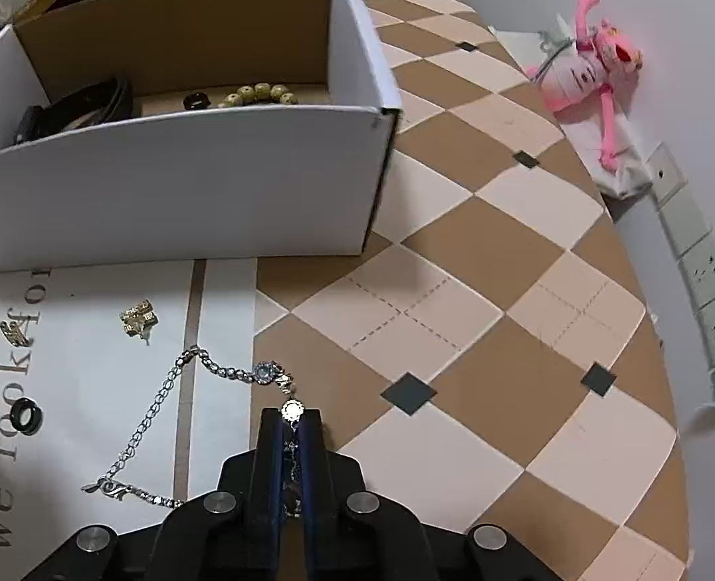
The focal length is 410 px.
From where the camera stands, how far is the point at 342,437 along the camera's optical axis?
0.126m

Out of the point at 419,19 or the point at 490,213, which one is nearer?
the point at 490,213

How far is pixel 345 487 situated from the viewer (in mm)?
82

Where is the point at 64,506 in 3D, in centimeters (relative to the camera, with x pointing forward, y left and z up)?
(9.8, 9.6, -7.3)

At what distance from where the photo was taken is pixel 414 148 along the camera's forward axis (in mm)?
191

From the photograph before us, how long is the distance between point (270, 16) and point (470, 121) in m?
0.118

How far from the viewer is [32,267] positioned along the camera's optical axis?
13.4cm

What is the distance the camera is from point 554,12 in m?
0.703

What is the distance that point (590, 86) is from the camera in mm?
572

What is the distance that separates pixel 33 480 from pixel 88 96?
192 millimetres

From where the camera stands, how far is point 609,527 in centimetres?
11.5

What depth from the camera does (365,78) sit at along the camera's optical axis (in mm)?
117

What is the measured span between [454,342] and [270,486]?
9.1cm

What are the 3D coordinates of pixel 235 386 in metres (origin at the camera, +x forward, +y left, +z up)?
(0.128, 0.040, -0.032)

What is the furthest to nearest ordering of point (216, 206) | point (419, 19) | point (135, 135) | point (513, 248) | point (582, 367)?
point (419, 19) → point (513, 248) → point (582, 367) → point (216, 206) → point (135, 135)

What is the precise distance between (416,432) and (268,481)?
6.6 cm

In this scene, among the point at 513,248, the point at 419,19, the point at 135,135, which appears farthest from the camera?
the point at 419,19

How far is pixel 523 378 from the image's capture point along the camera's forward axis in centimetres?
14.3

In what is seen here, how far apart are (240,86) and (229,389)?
162 mm

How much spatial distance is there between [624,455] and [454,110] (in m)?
0.190

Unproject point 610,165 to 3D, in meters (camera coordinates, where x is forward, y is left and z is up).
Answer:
(0.589, -0.445, 0.217)

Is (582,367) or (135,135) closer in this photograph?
(135,135)

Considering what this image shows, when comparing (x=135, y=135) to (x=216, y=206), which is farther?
(x=216, y=206)
